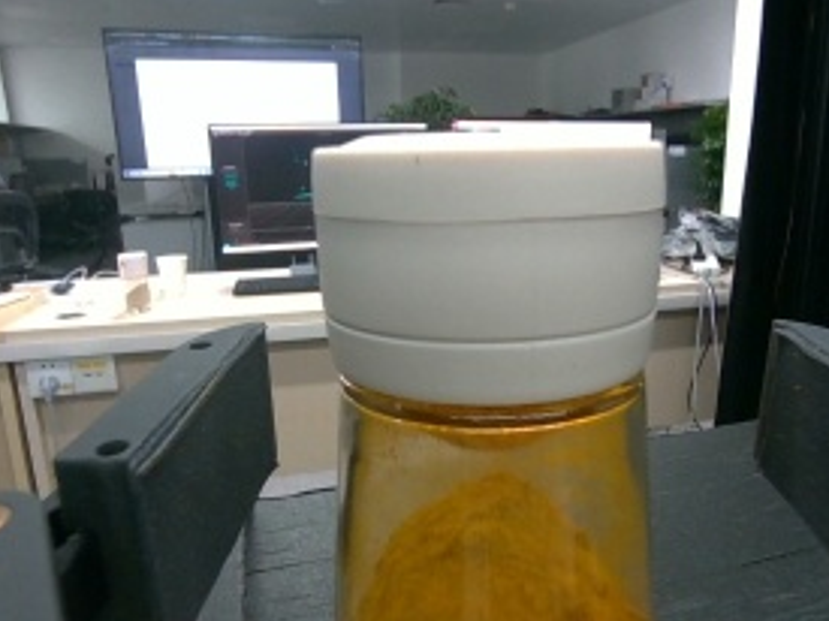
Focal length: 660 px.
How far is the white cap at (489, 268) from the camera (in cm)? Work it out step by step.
True size ≈ 2.9 cm
Edge pixels: (489, 134), (489, 402)
Size in pixels = 402 - 134 = 268 px
Distance = focal length * true size / size in pixels = 660 * 2.9 / 268 = 7.1 cm
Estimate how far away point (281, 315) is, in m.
1.369
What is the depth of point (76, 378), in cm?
130.1
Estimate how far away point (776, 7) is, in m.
1.029
